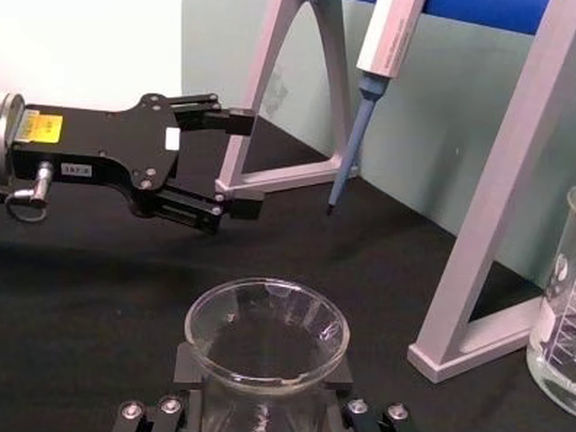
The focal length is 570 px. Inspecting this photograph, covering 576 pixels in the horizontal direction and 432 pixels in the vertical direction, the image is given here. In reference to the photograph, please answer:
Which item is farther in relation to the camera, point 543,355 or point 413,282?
point 413,282

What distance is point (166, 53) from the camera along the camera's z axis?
1032 mm

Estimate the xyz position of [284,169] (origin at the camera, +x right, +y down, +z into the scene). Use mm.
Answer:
(-5, -50, 612)

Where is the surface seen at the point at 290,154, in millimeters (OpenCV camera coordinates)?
(2, -74, 694)

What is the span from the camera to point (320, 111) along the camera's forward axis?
69.7 centimetres

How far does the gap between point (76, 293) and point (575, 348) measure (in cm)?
31.9

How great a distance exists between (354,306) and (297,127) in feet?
1.220

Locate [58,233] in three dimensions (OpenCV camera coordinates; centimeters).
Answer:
(-19.7, 1.5, 47.7)

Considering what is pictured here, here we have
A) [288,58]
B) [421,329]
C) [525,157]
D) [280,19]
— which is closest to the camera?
[525,157]

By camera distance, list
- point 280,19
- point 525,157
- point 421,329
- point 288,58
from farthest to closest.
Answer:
point 288,58 → point 280,19 → point 421,329 → point 525,157

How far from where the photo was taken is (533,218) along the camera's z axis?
0.470 m

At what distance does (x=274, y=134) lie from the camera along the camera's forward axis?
2.473 ft

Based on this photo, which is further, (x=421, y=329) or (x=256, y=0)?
(x=256, y=0)

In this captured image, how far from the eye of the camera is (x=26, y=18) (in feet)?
2.962

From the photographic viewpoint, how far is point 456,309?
1.147 feet

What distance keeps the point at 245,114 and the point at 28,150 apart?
139 millimetres

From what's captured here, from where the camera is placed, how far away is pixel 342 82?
0.583 meters

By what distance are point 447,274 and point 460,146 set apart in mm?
200

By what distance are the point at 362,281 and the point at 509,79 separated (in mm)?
198

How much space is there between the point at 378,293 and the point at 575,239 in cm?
15.4

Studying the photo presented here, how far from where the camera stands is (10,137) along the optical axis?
1.018 feet

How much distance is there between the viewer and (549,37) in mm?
303

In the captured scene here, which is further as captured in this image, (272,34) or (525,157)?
(272,34)
